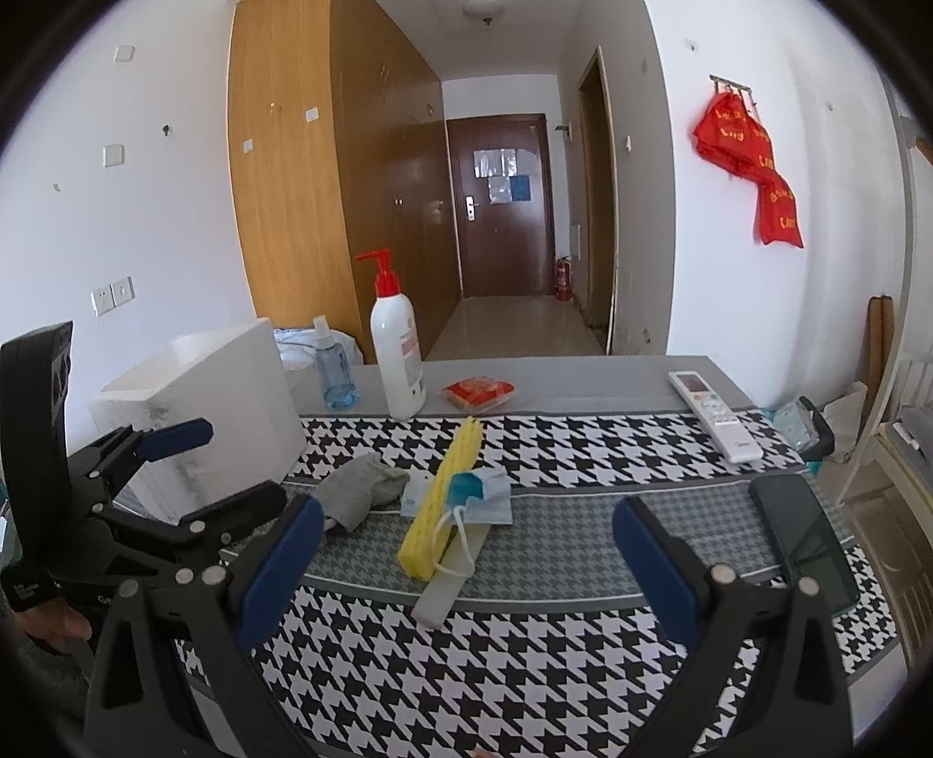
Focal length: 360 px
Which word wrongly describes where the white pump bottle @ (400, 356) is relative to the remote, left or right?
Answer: Right.
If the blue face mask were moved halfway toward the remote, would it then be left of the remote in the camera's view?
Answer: Yes.
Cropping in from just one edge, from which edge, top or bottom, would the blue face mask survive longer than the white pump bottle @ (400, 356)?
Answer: Top.
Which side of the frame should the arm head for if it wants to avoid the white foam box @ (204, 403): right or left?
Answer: Right.
